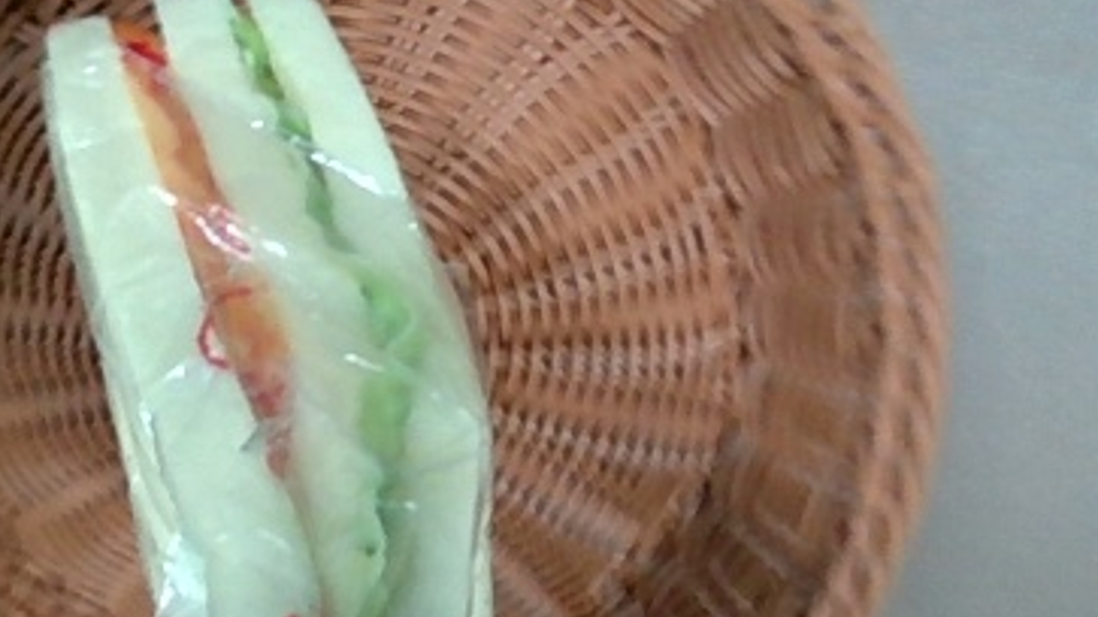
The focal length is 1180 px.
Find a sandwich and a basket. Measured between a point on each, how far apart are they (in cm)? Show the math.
Sandwich: pixel (276, 322), depth ≈ 17.6 cm
Basket: pixel (627, 74), depth ≈ 28.2 cm
Gap across the image ≈ 8.6 cm
Depth gap = 28.2 - 17.6 = 10.6 cm
Straight-line distance = √(gap across the image² + depth gap²) = √(8.6² + 10.6²) = 13.6 cm
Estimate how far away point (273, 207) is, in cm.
19.0
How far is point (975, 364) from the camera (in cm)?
30.7
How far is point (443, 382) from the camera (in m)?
0.174
